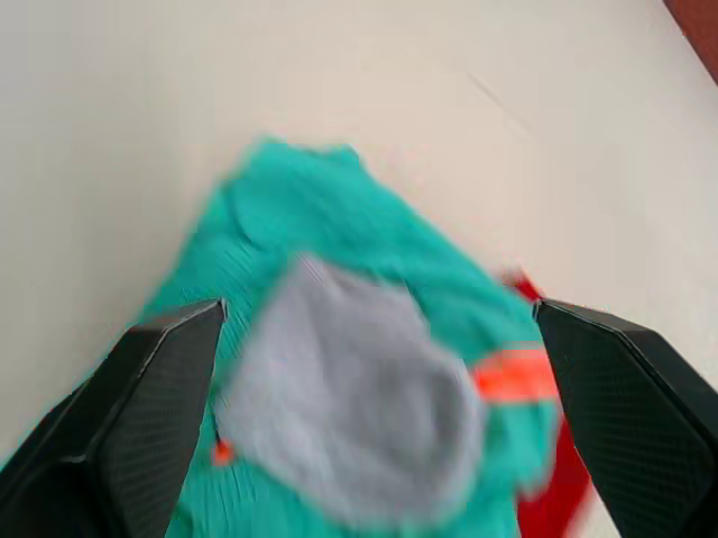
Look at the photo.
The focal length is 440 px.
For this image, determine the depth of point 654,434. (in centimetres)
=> 6.4 cm.
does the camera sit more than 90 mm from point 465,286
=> Yes.
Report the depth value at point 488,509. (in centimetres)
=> 16.5 cm.
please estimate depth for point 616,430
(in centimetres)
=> 7.2 cm.
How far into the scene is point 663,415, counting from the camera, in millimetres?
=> 62 mm.
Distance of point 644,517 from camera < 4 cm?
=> No.
